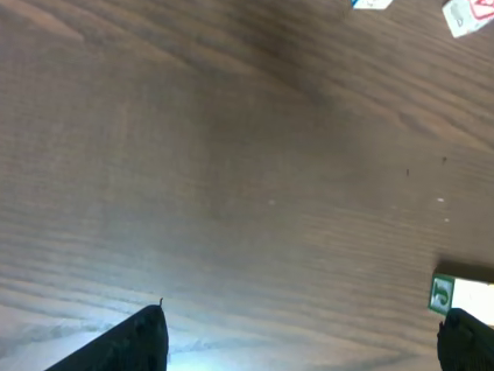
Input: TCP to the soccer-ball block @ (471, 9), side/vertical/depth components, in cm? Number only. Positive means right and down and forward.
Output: (13.8, -7.2, 27.4)
